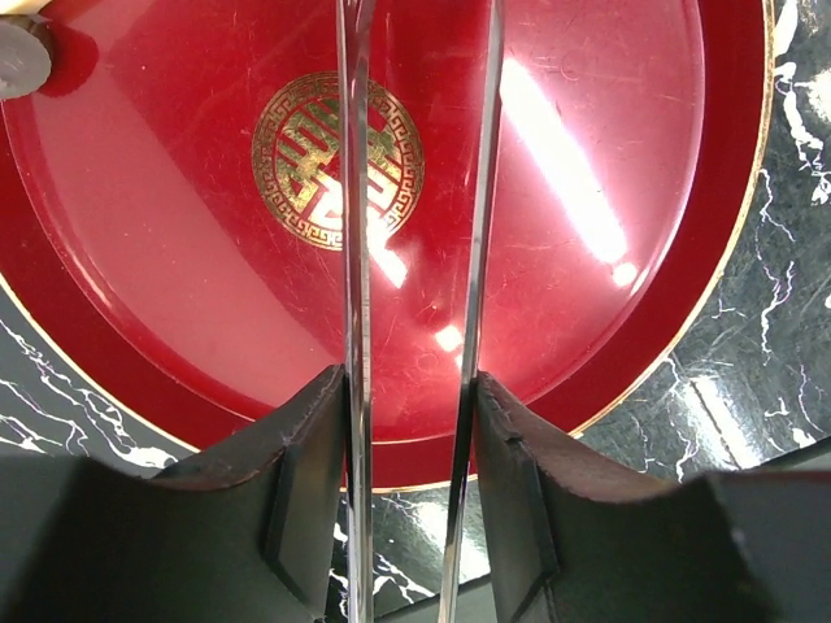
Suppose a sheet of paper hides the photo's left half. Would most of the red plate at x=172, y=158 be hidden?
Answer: yes
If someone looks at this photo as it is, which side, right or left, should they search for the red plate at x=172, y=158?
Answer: left
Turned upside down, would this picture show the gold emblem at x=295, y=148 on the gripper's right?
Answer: yes
